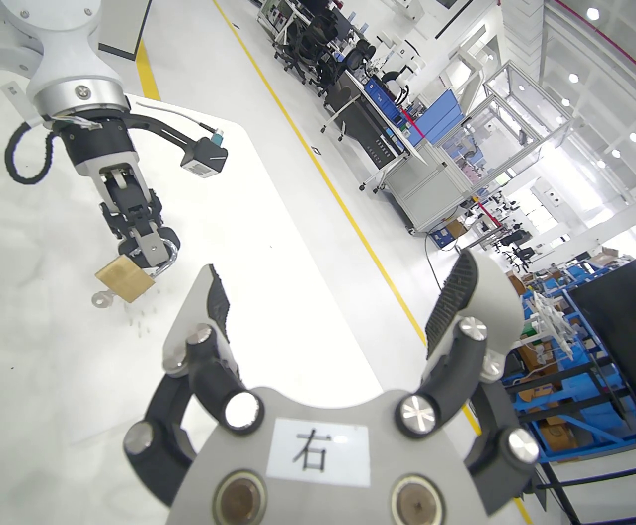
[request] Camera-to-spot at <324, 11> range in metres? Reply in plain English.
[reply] That's 3.49 meters.
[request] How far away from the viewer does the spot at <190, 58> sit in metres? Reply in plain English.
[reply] Looks like 2.12 meters.
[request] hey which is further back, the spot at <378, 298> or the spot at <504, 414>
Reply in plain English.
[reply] I think the spot at <378, 298>.
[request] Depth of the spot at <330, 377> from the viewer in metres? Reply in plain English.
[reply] The camera is 0.42 meters from the spot at <330, 377>.
